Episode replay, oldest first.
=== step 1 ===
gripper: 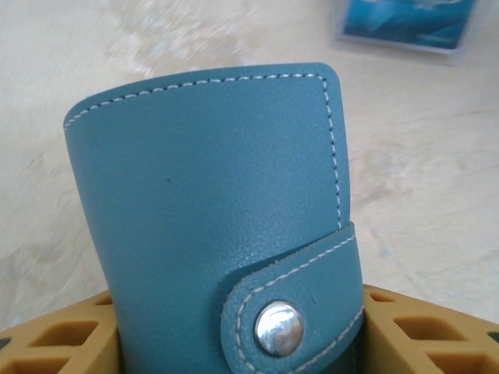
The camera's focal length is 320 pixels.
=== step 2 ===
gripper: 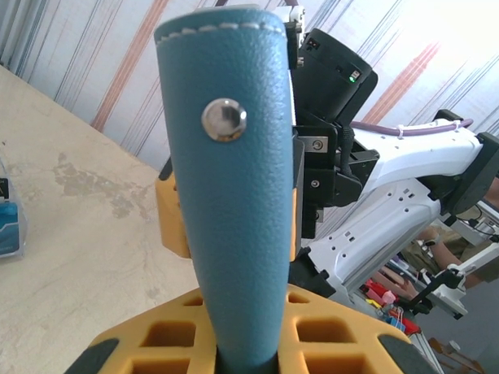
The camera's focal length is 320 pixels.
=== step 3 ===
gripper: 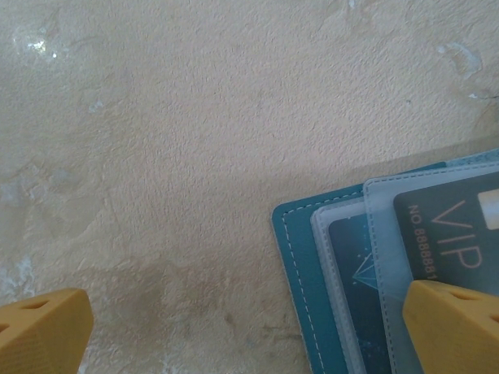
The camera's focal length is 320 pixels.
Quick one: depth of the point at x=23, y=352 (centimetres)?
The depth at the point at x=23, y=352 is 6.9 centimetres.

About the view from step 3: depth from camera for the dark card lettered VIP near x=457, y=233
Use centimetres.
The range from the camera to the dark card lettered VIP near x=457, y=233 is 9.2 centimetres.

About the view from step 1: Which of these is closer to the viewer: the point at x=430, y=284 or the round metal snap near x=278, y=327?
For the point at x=430, y=284 versus the round metal snap near x=278, y=327, closer to the camera is the round metal snap near x=278, y=327.

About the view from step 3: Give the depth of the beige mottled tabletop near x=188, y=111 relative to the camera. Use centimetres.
Along the camera's viewing axis, the beige mottled tabletop near x=188, y=111 is 11.0 centimetres out.

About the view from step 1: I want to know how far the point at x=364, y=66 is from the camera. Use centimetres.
The picture puts the point at x=364, y=66 at a depth of 24.5 centimetres.

